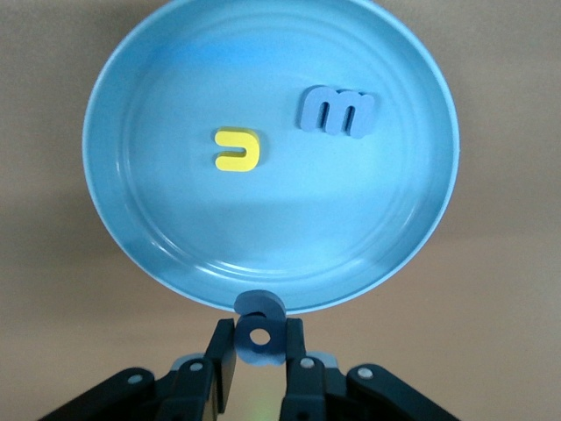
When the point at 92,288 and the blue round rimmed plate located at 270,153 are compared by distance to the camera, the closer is the blue round rimmed plate located at 270,153.
